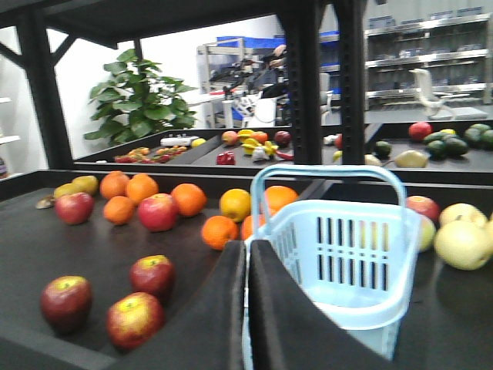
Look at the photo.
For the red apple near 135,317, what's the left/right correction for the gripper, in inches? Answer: Left: 5.4 in.
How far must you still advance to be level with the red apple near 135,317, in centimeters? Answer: Around 29.5 cm.
